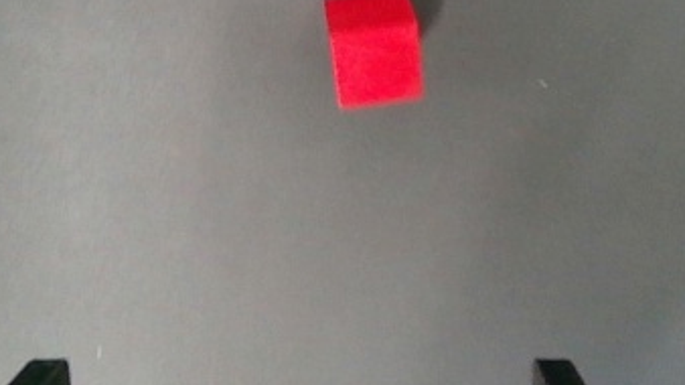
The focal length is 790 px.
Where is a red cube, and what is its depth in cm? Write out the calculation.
Location: (375, 37)
Edges: (330, 53), (421, 41)
Size in pixels = sqrt((421 - 330)**2 + (53 - 41)**2) = 92 px
Actual size ~ 3.5 cm
Depth = focal length * actual size / size in pixels = 790 * 3.5 / 92 = 30.1 cm
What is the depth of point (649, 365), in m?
0.476
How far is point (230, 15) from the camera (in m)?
0.335
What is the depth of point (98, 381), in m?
0.450
